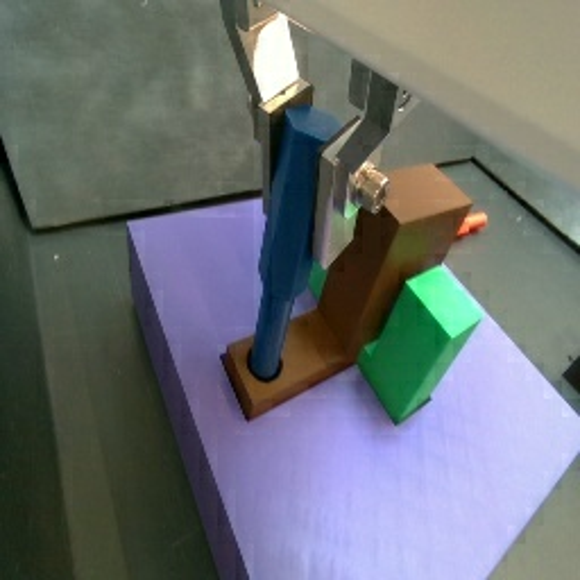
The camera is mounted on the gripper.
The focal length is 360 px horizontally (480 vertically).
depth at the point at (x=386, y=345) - 19.3 cm
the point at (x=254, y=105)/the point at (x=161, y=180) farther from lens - the point at (x=161, y=180)
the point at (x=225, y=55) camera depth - 35.8 cm
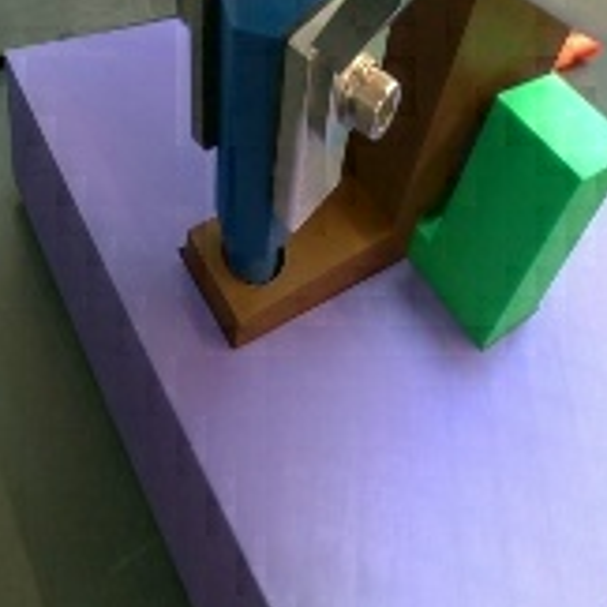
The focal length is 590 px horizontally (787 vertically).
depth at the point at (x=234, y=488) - 14.9 cm
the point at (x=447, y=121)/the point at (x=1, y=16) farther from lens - the point at (x=1, y=16)
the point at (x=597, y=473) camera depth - 18.5 cm
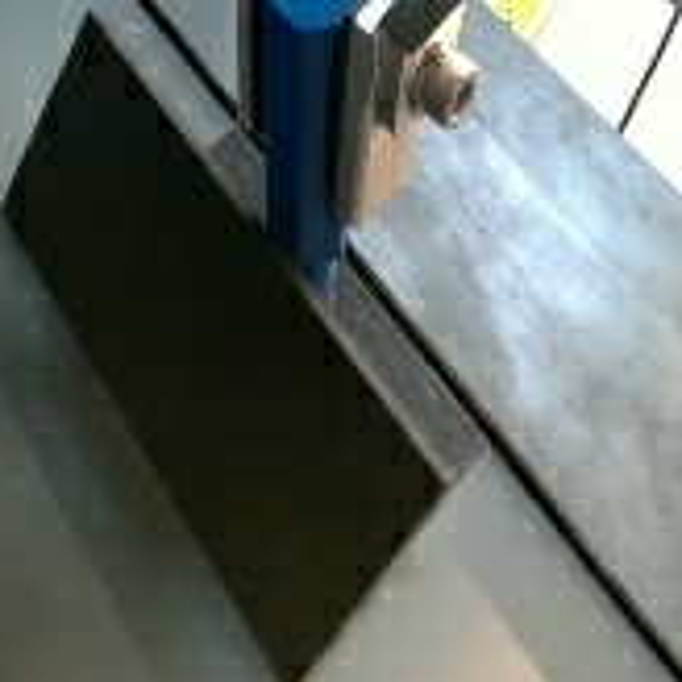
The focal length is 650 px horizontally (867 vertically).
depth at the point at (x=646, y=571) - 33.9 cm
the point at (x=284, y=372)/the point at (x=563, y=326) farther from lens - the point at (x=563, y=326)
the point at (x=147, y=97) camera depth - 14.7 cm
